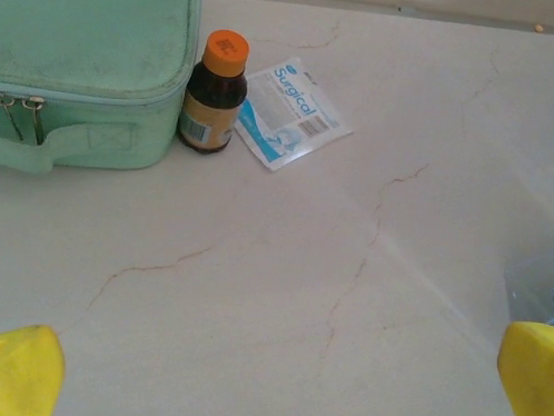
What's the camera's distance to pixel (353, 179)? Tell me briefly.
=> About 39.0 cm from the camera.
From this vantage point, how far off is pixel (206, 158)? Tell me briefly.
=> Looks like 35.4 cm.
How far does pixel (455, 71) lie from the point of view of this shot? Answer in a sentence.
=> Its depth is about 50.8 cm.
